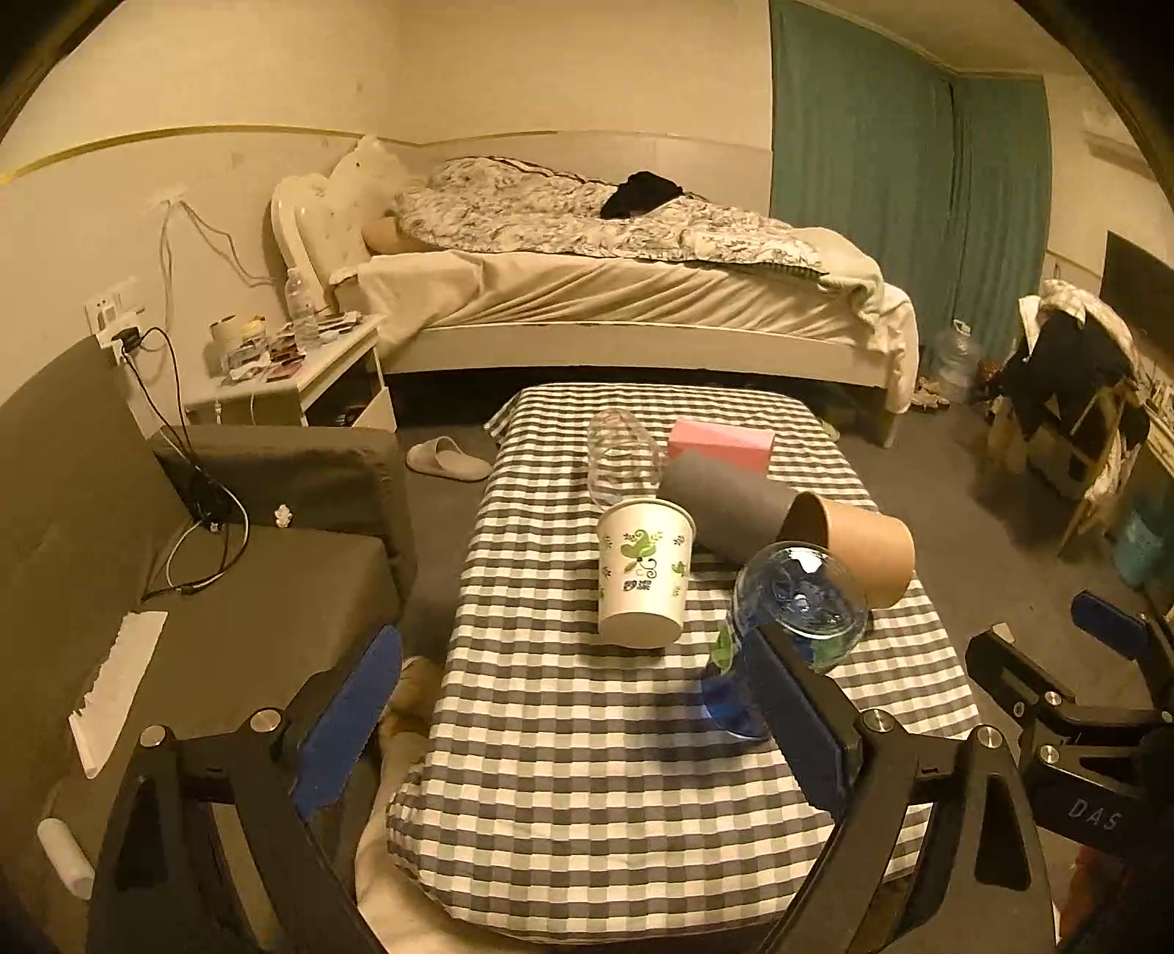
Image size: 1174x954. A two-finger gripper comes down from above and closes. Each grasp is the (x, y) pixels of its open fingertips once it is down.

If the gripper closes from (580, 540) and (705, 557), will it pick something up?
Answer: Yes

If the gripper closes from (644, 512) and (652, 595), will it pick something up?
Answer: No

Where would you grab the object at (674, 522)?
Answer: [[583, 569], [701, 581]]

